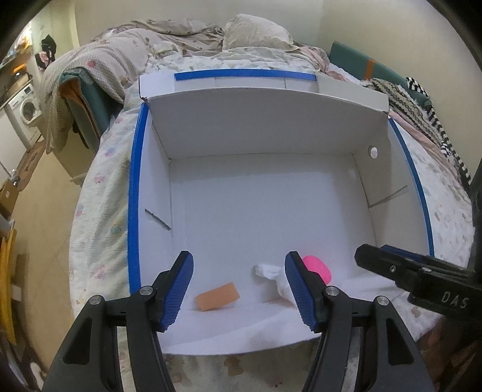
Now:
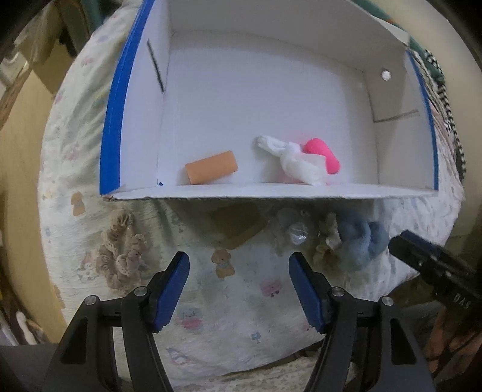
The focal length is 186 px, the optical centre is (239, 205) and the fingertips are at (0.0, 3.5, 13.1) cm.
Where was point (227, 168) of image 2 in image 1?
[231, 297]
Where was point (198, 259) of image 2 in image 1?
[212, 366]
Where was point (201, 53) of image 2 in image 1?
[198, 183]
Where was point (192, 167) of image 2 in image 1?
[202, 298]
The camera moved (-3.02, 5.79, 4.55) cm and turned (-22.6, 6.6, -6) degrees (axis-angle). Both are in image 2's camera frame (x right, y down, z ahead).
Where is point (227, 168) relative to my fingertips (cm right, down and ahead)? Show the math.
Same point in image 1: (231, 297)
Lens distortion: too large to triangulate
Depth by eye ≈ 18.0 cm
Right of the camera = (x - centre x) * depth / focal length = (227 - 239) * 18.0 / 186 = -1.2 cm
Down from the camera = (y - centre y) * depth / focal length = (168 - 205) * 18.0 / 186 = -3.6 cm
From the fingertips = (right, down, depth) - fingertips = (-1.2, -3.6, 18.0) - (0.0, 3.5, 13.1) = (-1.2, -7.1, 4.9) cm
Between the fingers? no
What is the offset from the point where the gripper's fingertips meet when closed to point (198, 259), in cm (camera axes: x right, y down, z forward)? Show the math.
Same point in image 1: (212, 366)
Lens distortion: too large to triangulate
Depth by eye ≈ 16.9 cm
Right of the camera ≈ -3.9 cm
Down from the camera ≈ 5.2 cm
From the fingertips = (right, down, depth) - fingertips = (-3.9, 5.2, 16.9) - (0.0, 3.5, 13.1) = (-3.9, 1.7, 3.8) cm
Between the fingers? no
